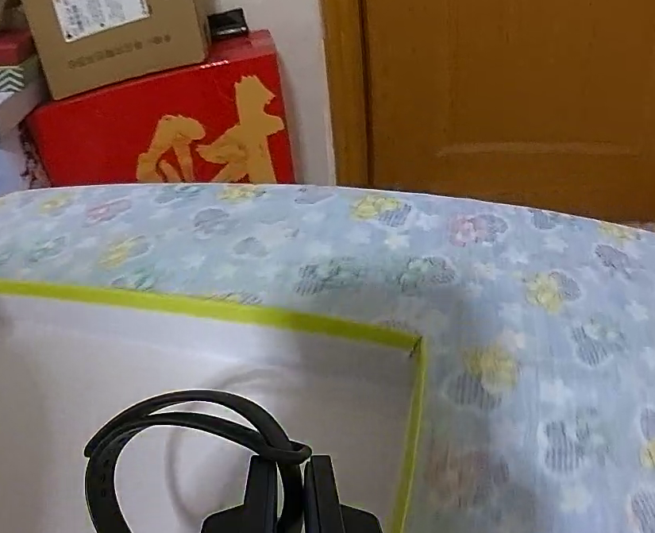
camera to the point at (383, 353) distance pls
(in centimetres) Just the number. 19
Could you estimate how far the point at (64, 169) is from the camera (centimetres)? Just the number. 70
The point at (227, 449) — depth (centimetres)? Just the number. 18
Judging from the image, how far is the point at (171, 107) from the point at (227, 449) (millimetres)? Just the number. 619
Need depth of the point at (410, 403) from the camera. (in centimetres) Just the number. 19
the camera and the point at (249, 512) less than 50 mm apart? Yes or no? no
